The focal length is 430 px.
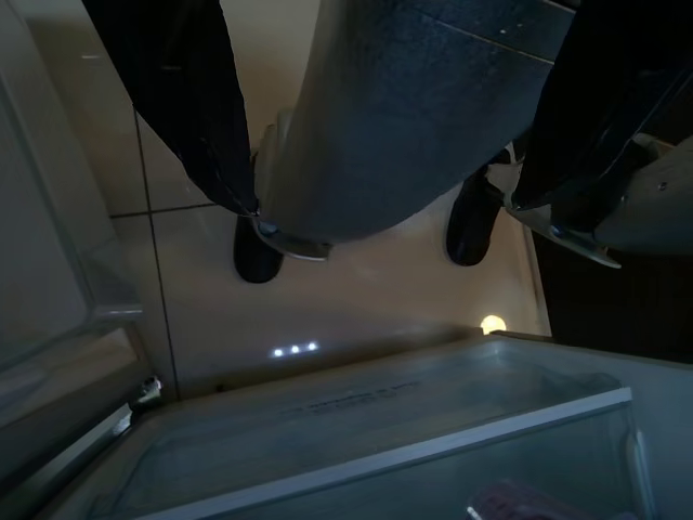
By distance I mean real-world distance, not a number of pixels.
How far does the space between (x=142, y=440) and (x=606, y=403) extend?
425mm

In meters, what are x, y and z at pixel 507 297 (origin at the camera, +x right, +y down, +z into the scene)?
(0.264, 0.049, 0.704)

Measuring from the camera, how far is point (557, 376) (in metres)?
0.46

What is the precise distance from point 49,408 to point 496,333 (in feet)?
1.93

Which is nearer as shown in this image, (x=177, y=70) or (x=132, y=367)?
(x=177, y=70)

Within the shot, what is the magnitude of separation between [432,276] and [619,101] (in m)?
0.62

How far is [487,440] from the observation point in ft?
1.06

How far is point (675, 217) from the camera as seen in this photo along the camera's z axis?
0.29 metres

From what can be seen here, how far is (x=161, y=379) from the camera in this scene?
58.0 centimetres

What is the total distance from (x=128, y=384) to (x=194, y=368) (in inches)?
5.68

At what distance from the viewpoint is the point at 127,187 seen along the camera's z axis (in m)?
0.59

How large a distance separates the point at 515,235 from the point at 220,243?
0.47m

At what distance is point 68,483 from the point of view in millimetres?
300

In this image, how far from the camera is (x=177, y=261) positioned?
0.60m

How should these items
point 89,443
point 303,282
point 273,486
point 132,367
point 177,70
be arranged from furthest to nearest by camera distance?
point 303,282
point 132,367
point 89,443
point 273,486
point 177,70

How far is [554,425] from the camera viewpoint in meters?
0.35

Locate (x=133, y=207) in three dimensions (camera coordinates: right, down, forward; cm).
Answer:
(-29.4, -8.3, 59.1)

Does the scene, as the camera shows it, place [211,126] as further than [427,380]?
No

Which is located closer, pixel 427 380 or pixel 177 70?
pixel 177 70

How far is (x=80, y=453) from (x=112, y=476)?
0.03 meters

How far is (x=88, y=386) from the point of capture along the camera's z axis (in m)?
0.38

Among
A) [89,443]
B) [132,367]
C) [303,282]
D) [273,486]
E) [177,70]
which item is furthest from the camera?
[303,282]

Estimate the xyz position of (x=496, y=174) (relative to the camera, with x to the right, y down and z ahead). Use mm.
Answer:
(210, -129, 600)
